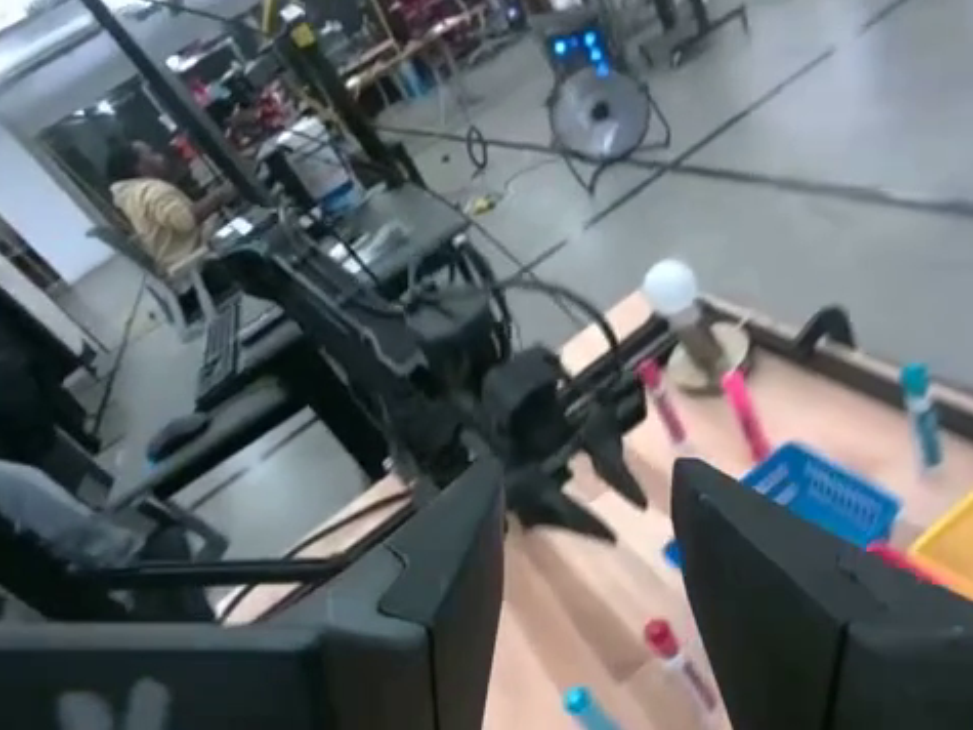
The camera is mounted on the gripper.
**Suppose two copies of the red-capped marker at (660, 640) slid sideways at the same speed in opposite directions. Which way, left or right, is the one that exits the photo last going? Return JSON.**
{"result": "left"}

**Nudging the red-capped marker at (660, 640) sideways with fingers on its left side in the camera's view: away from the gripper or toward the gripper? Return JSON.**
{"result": "away from the gripper"}

